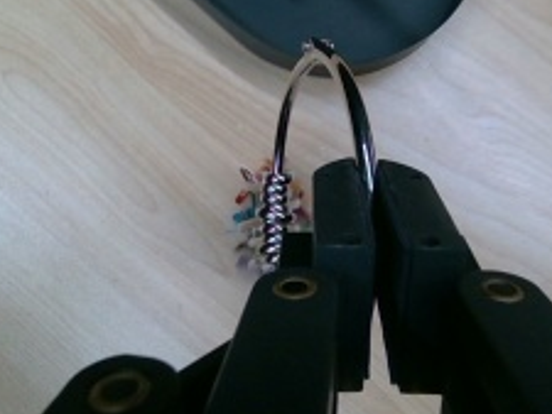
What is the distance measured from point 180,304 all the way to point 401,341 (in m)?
0.211

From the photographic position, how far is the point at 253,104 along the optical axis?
0.924 feet

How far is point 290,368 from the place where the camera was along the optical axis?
0.060 meters

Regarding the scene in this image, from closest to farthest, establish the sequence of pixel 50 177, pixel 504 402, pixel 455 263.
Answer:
1. pixel 504 402
2. pixel 455 263
3. pixel 50 177

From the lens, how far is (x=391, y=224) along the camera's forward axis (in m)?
0.088

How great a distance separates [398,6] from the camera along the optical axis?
282 mm

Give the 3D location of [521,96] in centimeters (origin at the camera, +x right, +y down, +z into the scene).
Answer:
(13.7, -6.2, 28.4)

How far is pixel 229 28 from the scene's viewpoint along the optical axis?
0.891 ft

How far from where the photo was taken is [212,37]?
0.924 ft

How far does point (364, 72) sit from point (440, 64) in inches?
1.73

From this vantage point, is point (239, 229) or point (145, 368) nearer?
point (145, 368)

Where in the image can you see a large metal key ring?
(325, 101)

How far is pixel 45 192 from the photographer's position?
11.00 inches

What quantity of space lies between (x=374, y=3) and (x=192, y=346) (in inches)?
8.09

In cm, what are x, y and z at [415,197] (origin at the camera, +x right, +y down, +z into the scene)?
(2.5, -0.2, 9.4)

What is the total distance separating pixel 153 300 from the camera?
0.280 meters

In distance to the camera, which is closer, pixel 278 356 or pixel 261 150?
pixel 278 356

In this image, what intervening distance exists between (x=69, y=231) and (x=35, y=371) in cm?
7.1
